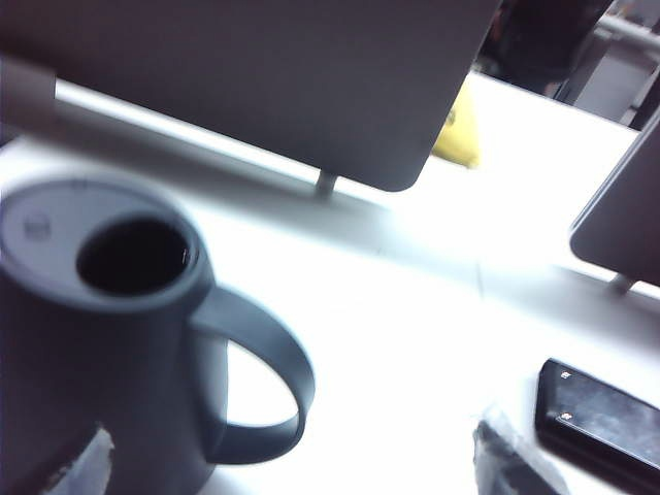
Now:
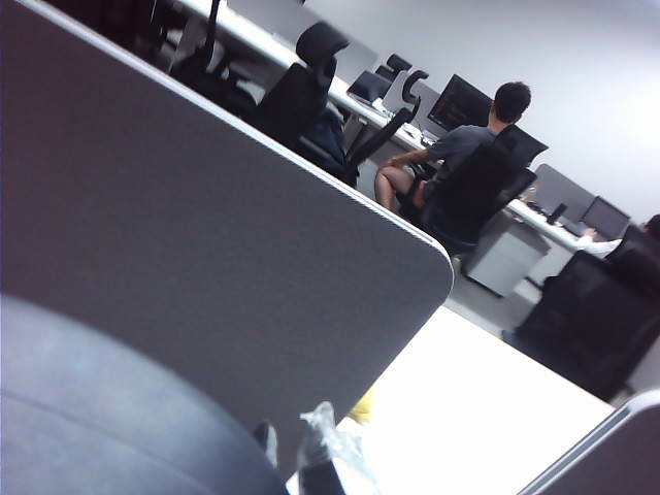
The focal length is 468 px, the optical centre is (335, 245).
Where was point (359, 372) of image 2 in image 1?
[463, 37]
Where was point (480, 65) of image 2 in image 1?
out of view
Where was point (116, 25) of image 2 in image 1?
out of view
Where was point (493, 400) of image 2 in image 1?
[600, 160]
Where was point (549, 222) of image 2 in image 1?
[655, 31]
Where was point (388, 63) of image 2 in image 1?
out of view
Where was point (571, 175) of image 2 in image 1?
out of view
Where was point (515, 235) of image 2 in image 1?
[617, 55]
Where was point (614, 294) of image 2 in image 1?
out of view
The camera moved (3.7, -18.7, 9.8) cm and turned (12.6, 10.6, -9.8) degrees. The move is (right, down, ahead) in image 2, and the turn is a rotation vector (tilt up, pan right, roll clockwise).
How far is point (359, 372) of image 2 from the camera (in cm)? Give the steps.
Same point in image 1: (463, 37)
Lens distortion: small
Corrected for the turn = (463, 37) rotated by (-12.6, -10.6, 9.8) degrees = (390, 171)
Parallax in y = 171 − 372 = -201 px
Pixels from centre = 171 − 245 = -74 px
Depth = (focal length × move down − pixels from centre × move ahead) ÷ parallax = (468 × (-18.7) − (-74) × 9.8) ÷ (-201) = (-8751.6 − (-725.2)) ÷ (-201) = -8026.4 ÷ (-201) = 39.9 cm
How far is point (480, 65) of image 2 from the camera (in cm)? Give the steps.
Same point in image 1: out of view, so can't triangulate
Depth ≈ 408.3 cm
